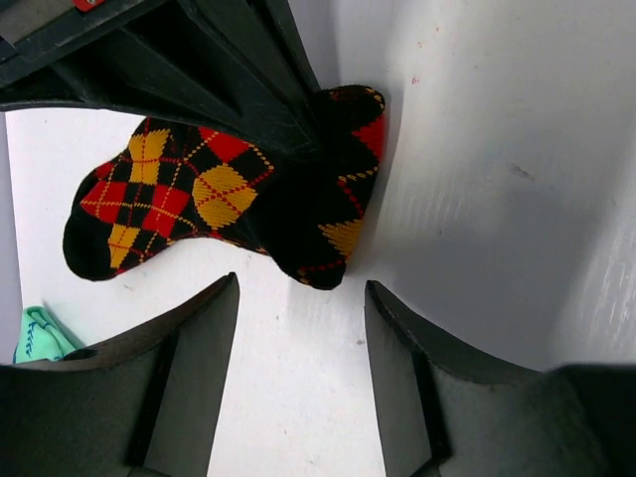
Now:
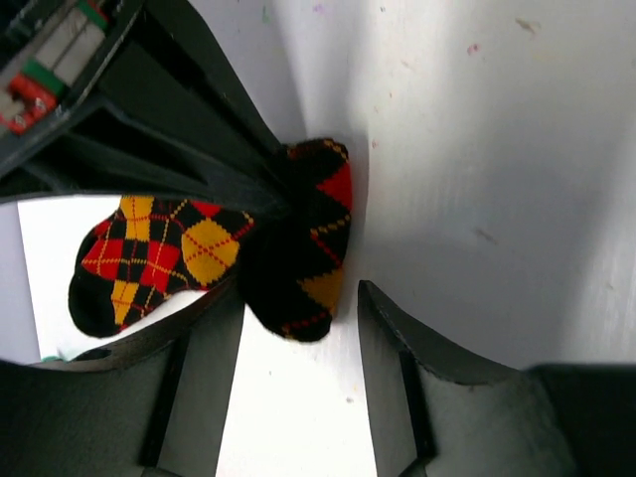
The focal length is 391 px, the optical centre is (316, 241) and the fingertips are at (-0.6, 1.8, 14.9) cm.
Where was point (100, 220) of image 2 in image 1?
[103, 161]
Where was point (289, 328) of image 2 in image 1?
[305, 271]
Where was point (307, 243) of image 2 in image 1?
[333, 189]
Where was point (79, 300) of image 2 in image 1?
[73, 241]
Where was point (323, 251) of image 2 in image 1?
[348, 199]
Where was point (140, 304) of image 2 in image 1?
[140, 249]
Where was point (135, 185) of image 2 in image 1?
[166, 107]
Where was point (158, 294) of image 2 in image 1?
[161, 239]
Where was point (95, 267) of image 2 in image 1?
[94, 209]
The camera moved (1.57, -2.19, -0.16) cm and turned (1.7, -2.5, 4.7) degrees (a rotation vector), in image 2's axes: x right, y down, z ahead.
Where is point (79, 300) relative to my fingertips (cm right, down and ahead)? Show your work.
Same point in image 1: (73, 241)
Lens distortion: small
Without the rotation = (73, 241) rotated by (-1.7, 2.5, -4.7) degrees = (97, 271)
Disparity in y = 271 - 300 = -29 px
Pixels from centre = 271 - 241 = 30 px
Depth = (focal length · move down - pixels from centre · move ahead) / disparity = (391 · (-2.19) - 30 · (-0.16)) / (-29) = (-856.29 - (-4.8)) / (-29) = -851.49 / (-29) = 29.4 cm
Right of the camera ≈ -18.2 cm
Down from the camera ≈ 4.5 cm
Offset = (right, down, depth) - fingertips = (-18.2, 4.5, 29.4) - (-0.6, 1.8, 14.9) = (-17.6, 2.7, 14.5) cm
Between the fingers? no
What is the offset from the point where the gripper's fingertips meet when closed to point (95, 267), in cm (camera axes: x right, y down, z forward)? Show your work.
Same point in image 1: (94, 209)
Lens distortion: small
Without the rotation = (94, 209) rotated by (-1.7, 2.5, -4.7) degrees = (115, 238)
Disparity in y = 238 - 267 = -29 px
Pixels from centre = 238 - 241 = -3 px
Depth = (focal length · move down - pixels from centre · move ahead) / disparity = (391 · (-2.19) - (-3) · (-0.16)) / (-29) = (-856.29 - 0.48) / (-29) = -856.77 / (-29) = 29.5 cm
Right of the camera ≈ -16.9 cm
Down from the camera ≈ 2.0 cm
Offset = (right, down, depth) - fingertips = (-16.9, 2.0, 29.5) - (-0.6, 1.8, 14.9) = (-16.3, 0.2, 14.6) cm
Between the fingers? no
